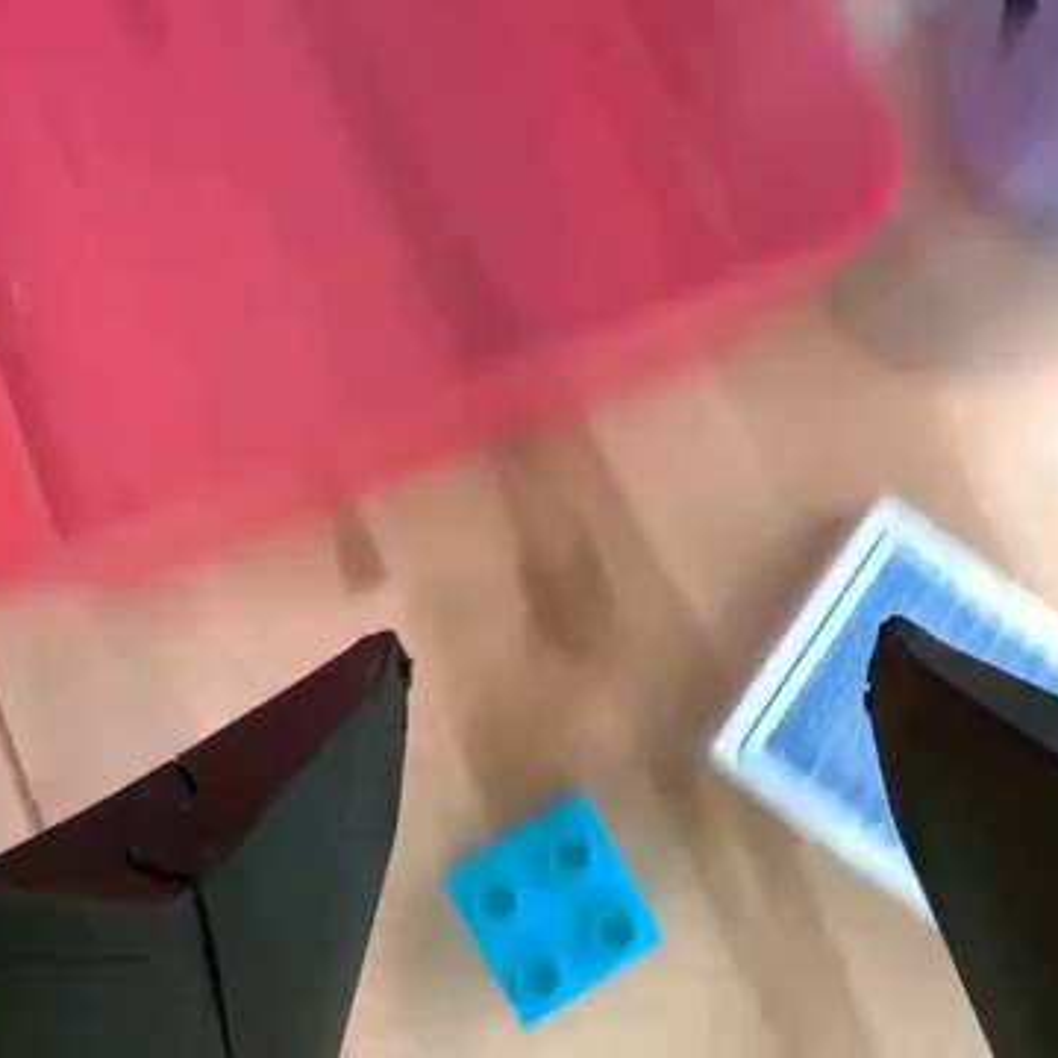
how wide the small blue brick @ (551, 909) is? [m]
About 0.032 meters.
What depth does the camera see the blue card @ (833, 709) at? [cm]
About 19.2 centimeters.
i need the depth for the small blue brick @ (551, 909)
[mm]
About 180 millimeters.
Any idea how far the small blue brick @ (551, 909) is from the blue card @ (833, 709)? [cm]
About 6.8 centimeters.
